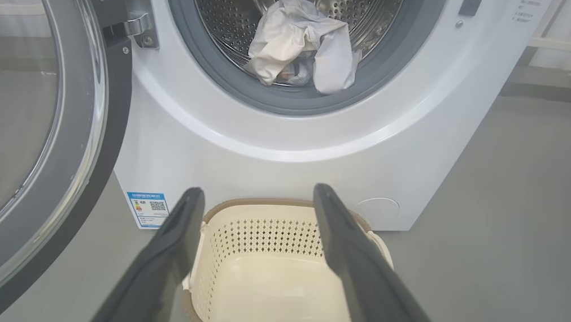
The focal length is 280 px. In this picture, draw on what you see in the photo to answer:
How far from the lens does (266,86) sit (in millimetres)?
395

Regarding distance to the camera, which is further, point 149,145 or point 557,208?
point 557,208

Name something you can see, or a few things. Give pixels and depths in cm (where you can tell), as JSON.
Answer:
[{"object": "basket", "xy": [266, 218], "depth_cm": 49.1}, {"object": "open door", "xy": [6, 115]}]

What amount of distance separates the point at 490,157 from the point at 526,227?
263mm

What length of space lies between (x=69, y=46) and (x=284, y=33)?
10.37 inches

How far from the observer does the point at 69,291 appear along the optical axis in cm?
44.6

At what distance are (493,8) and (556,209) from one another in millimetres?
641

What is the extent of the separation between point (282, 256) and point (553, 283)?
0.520 meters

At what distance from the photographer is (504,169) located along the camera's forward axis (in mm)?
806

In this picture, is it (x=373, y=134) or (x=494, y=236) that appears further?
(x=494, y=236)

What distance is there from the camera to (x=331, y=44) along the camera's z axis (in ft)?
1.238

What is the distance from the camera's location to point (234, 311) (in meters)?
0.467

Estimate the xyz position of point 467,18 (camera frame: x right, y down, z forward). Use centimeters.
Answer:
(21.7, -17.0, 32.7)

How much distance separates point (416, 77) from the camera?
0.377 metres

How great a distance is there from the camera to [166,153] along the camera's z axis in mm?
403

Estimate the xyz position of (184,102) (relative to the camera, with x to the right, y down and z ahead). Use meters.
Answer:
(-0.138, -0.079, 0.363)

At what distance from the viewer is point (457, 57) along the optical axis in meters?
0.358

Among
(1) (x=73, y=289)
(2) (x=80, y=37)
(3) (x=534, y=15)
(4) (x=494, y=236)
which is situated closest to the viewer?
(2) (x=80, y=37)
